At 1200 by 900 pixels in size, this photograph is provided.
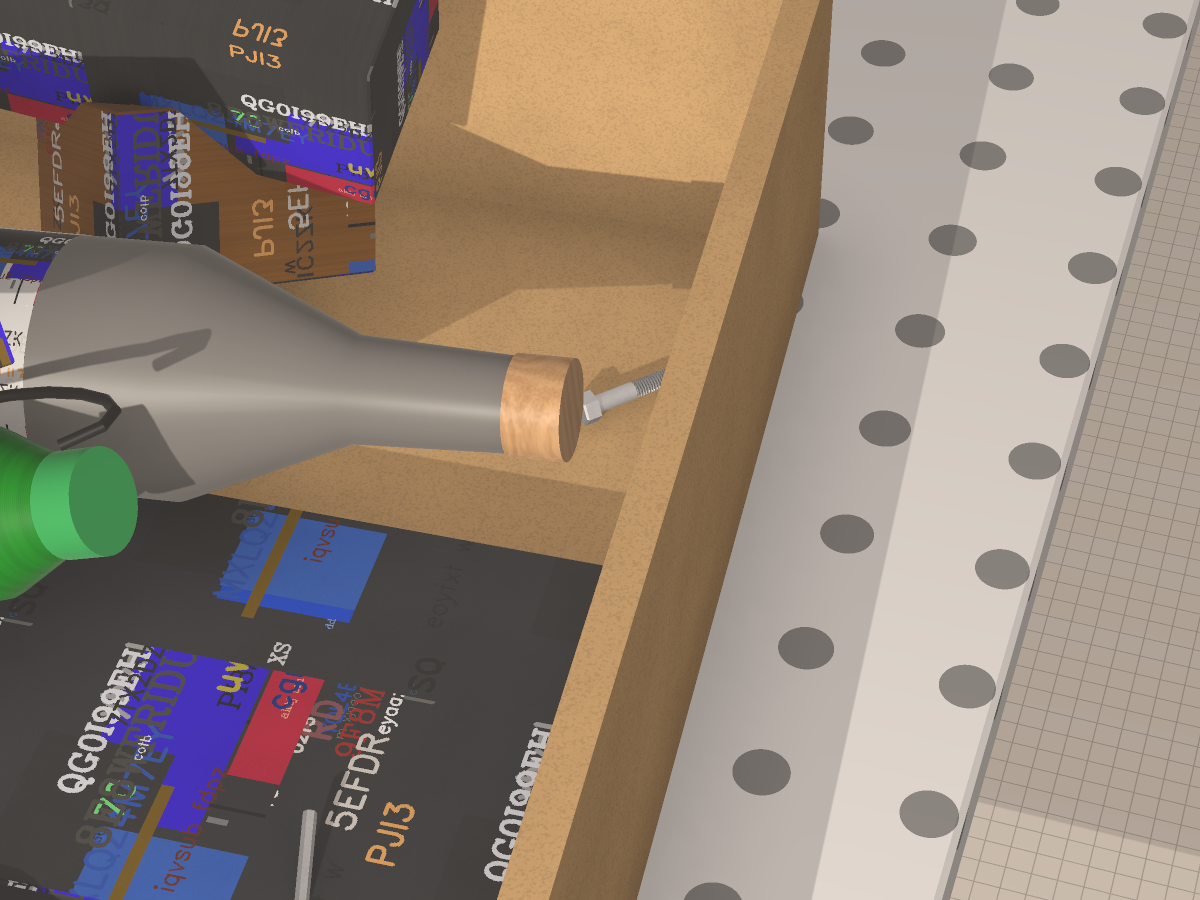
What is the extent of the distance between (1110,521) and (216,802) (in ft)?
3.69

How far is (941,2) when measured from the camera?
102.3 centimetres

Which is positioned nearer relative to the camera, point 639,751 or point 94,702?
point 639,751

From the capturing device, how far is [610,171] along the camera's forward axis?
914 mm

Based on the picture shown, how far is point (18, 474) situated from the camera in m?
0.71

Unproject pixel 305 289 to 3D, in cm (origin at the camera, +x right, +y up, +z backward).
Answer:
(-10.1, 5.5, -90.5)

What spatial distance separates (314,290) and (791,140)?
0.618ft

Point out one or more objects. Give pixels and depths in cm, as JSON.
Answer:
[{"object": "bolt", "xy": [618, 396], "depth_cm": 85.6}]

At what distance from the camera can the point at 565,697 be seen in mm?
624

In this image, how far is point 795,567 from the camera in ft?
2.67

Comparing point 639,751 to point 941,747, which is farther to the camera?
point 941,747

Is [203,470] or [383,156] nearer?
[203,470]

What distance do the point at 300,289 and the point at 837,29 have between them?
245 millimetres

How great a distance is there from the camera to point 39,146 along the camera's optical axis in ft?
2.83

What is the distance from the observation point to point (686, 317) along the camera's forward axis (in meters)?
0.72

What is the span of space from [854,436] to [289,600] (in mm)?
197

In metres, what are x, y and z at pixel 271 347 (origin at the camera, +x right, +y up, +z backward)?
(-0.093, 0.029, -0.751)

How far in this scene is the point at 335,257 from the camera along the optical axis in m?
0.86
